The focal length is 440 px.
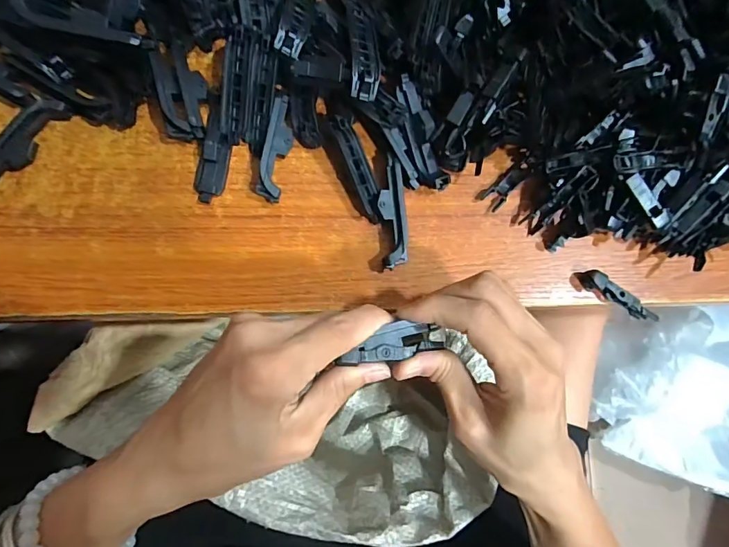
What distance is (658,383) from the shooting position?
29.61 inches

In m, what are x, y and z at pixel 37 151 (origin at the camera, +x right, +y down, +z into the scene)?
(-0.210, -0.078, 0.290)

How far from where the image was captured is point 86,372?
34.5 cm

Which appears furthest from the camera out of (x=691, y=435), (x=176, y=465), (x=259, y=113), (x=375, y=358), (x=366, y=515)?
(x=691, y=435)

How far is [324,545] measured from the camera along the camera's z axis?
33.9 cm

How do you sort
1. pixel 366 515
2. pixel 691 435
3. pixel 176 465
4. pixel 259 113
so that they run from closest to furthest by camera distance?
1. pixel 176 465
2. pixel 259 113
3. pixel 366 515
4. pixel 691 435

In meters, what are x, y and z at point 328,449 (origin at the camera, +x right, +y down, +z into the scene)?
(-0.035, 0.174, 0.437)

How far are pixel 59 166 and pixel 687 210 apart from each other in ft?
1.336

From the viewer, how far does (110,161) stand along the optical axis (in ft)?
0.968

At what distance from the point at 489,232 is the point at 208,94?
0.686ft

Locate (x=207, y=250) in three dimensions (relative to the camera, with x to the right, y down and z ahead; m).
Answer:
(-0.102, -0.015, 0.290)

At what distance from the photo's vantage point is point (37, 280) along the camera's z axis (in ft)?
0.917

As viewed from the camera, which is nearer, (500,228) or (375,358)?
(375,358)

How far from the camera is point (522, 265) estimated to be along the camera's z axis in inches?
11.80

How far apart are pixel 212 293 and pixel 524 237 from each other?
8.36 inches

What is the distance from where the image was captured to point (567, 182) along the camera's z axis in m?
0.282

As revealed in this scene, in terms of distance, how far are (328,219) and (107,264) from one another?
0.143 meters

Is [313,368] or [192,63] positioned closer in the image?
[313,368]

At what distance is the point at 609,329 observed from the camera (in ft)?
2.994

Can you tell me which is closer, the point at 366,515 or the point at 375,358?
the point at 375,358

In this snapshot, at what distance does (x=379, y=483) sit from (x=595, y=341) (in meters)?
0.241

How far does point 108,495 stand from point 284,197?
0.188 meters

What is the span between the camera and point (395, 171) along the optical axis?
28.4 centimetres
